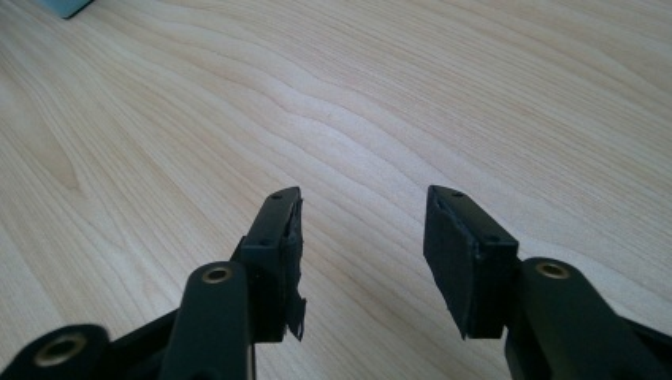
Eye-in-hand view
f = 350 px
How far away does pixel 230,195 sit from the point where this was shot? 17.2 centimeters.
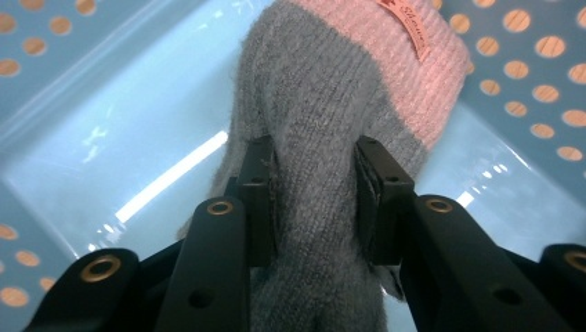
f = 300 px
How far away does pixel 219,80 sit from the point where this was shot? 16.3 centimeters.
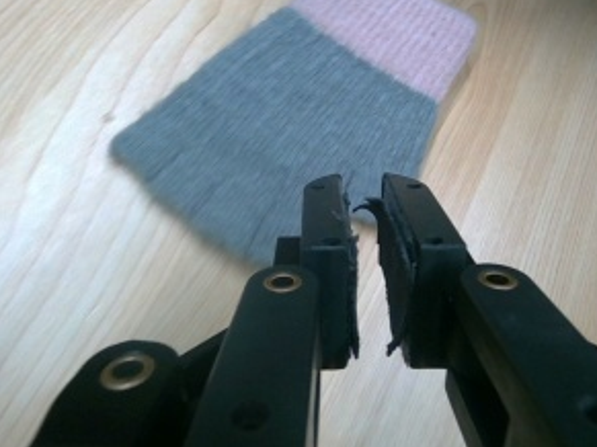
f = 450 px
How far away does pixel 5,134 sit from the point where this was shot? 17.9 centimeters.
